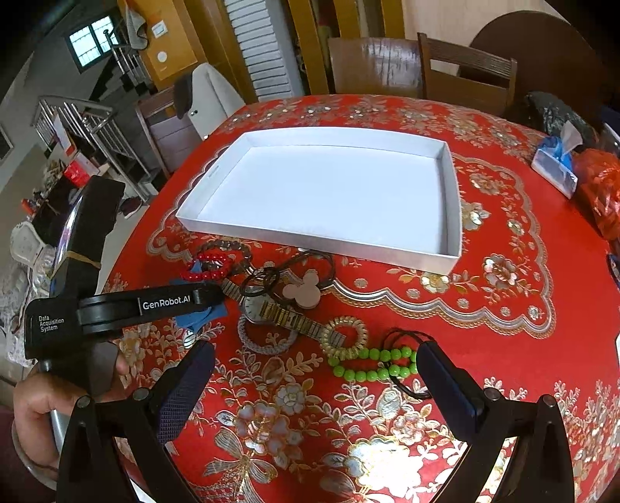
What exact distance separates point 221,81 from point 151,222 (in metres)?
0.68

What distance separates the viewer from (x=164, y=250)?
0.987 feet

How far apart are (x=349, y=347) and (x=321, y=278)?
0.241 feet

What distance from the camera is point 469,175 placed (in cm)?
27.1

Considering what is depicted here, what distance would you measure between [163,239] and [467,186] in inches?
17.64

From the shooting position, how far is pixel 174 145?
794mm

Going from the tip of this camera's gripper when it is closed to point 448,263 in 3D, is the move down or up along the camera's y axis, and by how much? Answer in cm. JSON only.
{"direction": "up", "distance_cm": 4.6}

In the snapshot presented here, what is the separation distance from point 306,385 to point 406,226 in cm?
18.9

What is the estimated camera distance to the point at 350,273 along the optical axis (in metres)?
0.23

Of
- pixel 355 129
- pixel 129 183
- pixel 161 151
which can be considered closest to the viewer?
pixel 355 129

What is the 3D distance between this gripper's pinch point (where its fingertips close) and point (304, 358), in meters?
0.08

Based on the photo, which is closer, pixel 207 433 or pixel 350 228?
pixel 207 433

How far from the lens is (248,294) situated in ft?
0.71

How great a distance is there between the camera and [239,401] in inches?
7.40

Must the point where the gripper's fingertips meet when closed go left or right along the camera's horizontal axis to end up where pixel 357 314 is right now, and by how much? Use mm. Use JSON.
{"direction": "right", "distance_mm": 39}

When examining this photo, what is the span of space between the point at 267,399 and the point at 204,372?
11.2 cm

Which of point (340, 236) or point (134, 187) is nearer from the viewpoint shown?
point (340, 236)

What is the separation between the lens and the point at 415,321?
19.7 cm

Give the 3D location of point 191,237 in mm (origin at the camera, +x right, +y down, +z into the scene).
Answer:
(-169, -52, 300)

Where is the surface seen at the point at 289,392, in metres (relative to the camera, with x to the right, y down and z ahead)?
(-0.020, 0.101, 0.187)

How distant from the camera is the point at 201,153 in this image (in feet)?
1.41

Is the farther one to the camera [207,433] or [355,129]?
[355,129]

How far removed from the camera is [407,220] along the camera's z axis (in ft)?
0.81

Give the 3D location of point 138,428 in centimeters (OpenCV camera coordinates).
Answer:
(-5.4, 4.8, 4.8)

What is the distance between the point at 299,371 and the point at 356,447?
3.28 inches

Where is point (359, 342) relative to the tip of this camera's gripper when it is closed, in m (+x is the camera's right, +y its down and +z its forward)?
(0.036, 0.018, 0.055)

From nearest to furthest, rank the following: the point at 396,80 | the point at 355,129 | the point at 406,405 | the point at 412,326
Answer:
the point at 406,405, the point at 412,326, the point at 355,129, the point at 396,80
